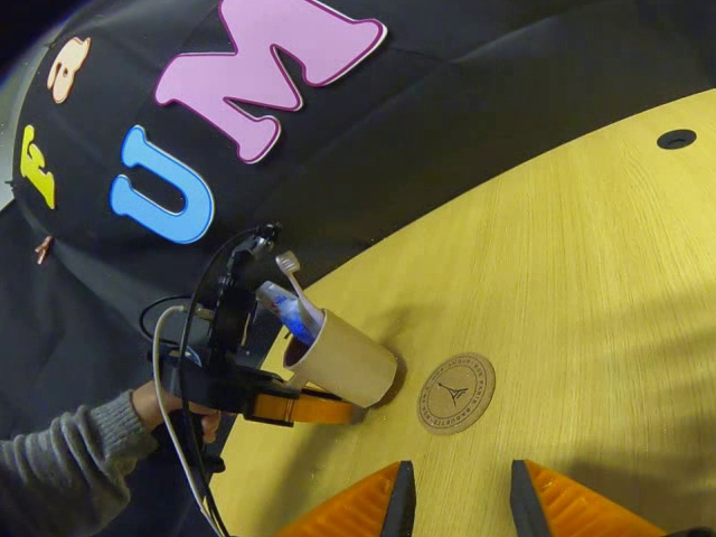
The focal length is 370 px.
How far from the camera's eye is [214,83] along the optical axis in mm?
491

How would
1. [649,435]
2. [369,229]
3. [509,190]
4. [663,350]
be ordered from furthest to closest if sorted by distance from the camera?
[369,229]
[509,190]
[663,350]
[649,435]

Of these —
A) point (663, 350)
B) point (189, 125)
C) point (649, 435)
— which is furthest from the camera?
point (189, 125)

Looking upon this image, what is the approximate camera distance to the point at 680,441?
110 millimetres

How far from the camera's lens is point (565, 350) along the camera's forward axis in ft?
0.746

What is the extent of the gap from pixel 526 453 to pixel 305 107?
0.575 m

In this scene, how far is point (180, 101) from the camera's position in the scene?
0.522 m

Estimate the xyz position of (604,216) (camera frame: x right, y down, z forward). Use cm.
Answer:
(23.6, -6.6, 29.2)

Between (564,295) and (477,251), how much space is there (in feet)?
0.589

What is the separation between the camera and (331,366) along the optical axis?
326mm

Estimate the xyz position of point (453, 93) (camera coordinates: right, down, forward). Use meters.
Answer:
(0.119, -0.291, 0.454)

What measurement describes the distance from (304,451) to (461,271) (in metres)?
0.340

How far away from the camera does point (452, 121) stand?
19.46 inches

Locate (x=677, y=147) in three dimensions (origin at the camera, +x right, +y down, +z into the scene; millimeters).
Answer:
(330, -172, 259)

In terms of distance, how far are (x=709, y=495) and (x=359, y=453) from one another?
321 millimetres

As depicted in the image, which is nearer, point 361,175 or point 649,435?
point 649,435

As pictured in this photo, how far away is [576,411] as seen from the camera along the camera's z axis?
0.182m

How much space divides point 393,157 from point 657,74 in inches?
17.50

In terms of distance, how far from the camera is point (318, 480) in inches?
13.79

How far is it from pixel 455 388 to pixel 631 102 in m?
0.507

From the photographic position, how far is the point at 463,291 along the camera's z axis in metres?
0.399

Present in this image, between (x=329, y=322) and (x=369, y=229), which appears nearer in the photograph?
(x=329, y=322)

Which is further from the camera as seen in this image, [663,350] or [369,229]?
[369,229]
